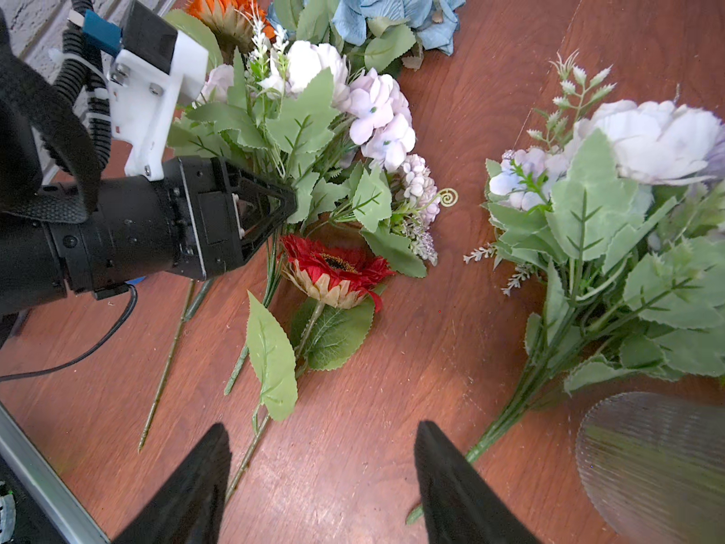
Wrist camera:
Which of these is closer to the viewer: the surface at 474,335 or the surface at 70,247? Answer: surface at 70,247
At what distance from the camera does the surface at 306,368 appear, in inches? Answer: 10.2
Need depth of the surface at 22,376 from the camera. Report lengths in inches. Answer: 11.1
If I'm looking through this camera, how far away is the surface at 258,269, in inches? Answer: 11.4
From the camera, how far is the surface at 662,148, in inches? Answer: 6.5
